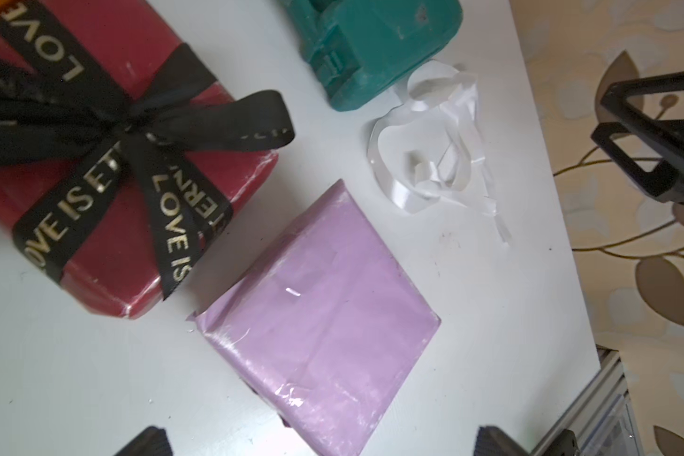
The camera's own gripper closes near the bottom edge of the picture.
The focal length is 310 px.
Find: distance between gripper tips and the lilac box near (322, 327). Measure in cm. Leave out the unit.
11.4

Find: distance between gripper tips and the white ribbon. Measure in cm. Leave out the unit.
31.6

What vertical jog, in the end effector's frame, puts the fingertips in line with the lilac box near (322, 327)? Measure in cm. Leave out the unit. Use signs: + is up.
-4.1

